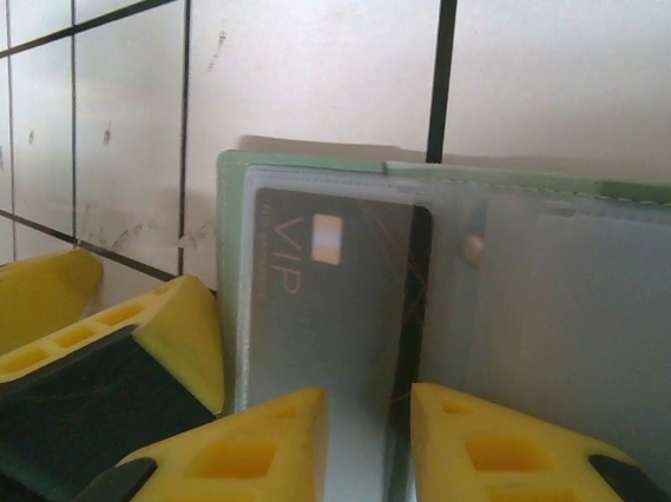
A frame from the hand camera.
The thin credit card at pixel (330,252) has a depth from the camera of 10.8 cm.
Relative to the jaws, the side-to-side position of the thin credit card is 0.8 cm to the left.
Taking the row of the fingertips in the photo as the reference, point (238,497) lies below it.
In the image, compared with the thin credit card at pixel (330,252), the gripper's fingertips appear lower.
